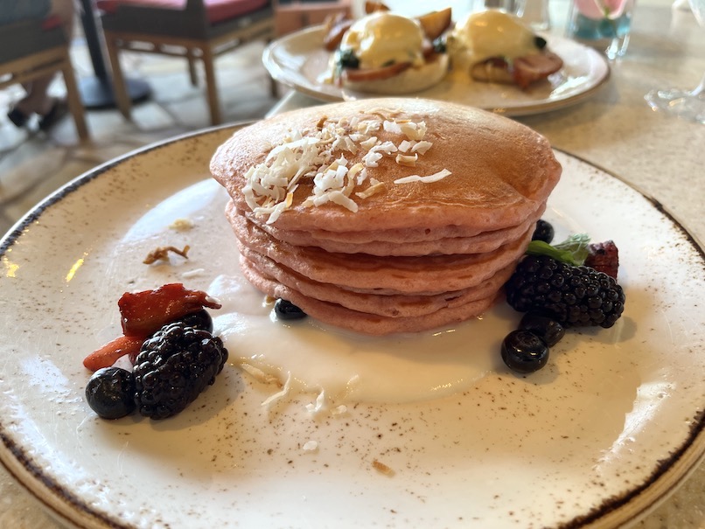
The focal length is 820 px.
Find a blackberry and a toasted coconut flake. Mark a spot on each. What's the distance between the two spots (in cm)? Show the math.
Blackberry: pixel (565, 292), depth ≈ 28.1 cm
Toasted coconut flake: pixel (424, 178), depth ≈ 27.2 cm
Gap in the image plane ≈ 6.2 cm
Depth gap = 28.1 - 27.2 = 0.9 cm
Straight-line distance = sqrt(gap in the image plane^2 + depth gap^2) = sqrt(6.2^2 + 0.9^2) = 6.3 cm
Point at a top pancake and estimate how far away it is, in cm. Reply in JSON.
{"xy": [457, 148], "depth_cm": 28.8}
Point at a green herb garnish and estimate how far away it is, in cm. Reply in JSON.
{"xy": [563, 249], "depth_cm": 30.6}
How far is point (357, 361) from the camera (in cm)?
27.6
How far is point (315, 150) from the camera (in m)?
0.281
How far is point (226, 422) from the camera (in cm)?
25.6
